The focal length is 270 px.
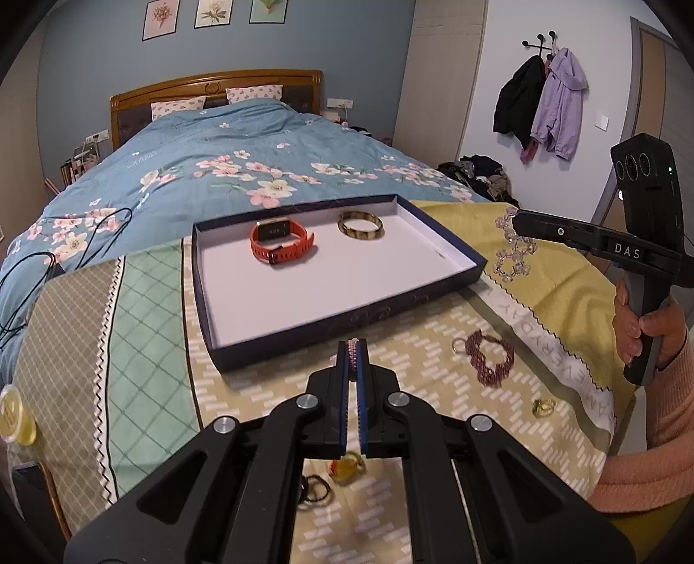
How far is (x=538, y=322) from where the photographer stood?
0.845ft

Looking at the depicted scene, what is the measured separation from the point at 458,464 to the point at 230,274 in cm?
25.7

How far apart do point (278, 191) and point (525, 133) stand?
1.523 m

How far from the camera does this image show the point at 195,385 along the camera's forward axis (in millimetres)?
162

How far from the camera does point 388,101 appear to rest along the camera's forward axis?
2.243 meters

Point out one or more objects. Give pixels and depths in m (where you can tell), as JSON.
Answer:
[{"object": "brown bangle", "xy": [361, 224]}, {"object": "amber ring", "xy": [347, 467]}, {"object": "bed", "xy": [243, 152], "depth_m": 0.815}, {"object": "dark shallow tray", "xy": [332, 278], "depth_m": 0.273}, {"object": "small yellow jar", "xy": [15, 417]}, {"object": "green ring", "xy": [543, 407]}]

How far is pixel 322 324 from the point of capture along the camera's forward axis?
0.194 m

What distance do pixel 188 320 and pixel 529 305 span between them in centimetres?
37.7

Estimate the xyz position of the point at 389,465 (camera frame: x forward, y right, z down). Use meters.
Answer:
(0.140, 0.025, 0.120)

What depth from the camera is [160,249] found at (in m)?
0.269

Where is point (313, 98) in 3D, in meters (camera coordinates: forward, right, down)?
(1.873, -0.306, -1.534)

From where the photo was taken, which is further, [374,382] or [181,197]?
[181,197]

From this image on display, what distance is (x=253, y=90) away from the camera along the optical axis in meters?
1.516

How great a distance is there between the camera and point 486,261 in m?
0.282

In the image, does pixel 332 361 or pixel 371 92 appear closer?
pixel 332 361

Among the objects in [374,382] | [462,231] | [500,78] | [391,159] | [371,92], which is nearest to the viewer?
[374,382]

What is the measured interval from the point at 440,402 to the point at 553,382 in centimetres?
13.4

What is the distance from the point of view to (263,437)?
6.2cm
